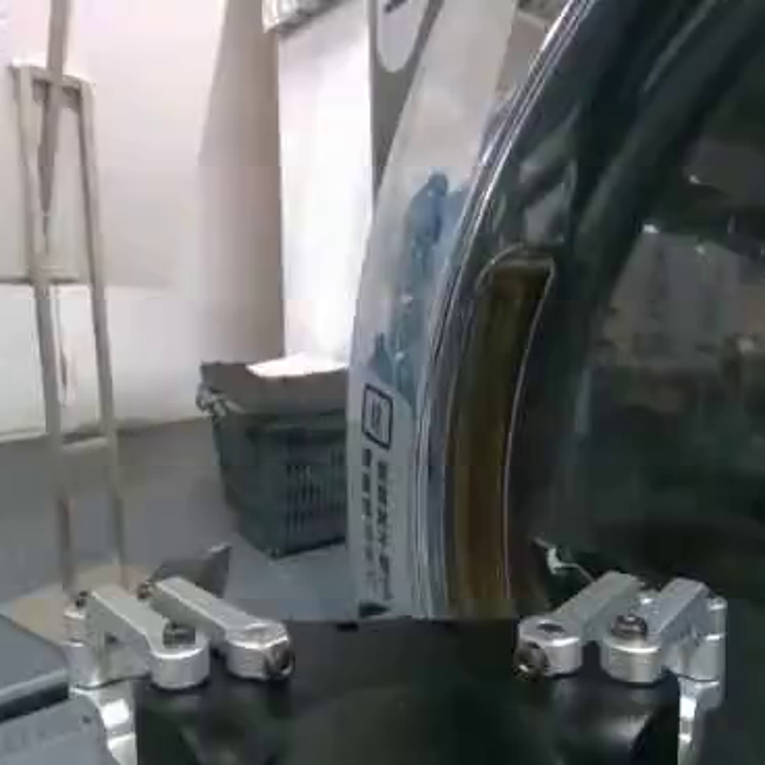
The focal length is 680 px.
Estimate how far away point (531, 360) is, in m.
0.244
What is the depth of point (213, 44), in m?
1.408
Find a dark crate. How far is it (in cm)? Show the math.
Location: (277, 418)
Edges: (271, 380), (274, 557)
Span in the image = sqrt((274 - 271)^2 + (557 - 380)^2) = 177 px
True span ≈ 43.2 cm
Distance from the camera = focal length * true span / span in the image = 680 * 43.2 / 177 = 166.0 cm
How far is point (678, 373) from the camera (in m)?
0.246
